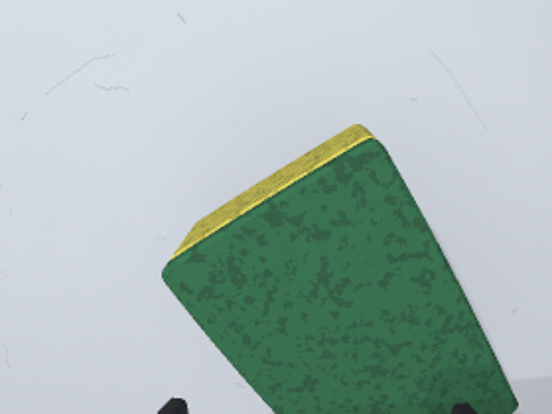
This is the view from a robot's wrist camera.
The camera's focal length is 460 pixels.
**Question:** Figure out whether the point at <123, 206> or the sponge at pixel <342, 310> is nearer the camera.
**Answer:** The sponge at pixel <342, 310>.

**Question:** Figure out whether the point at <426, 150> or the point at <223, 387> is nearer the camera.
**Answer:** The point at <426, 150>.

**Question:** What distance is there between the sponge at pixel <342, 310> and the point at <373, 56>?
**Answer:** 68 mm.

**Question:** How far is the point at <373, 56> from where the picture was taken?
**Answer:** 118 mm.

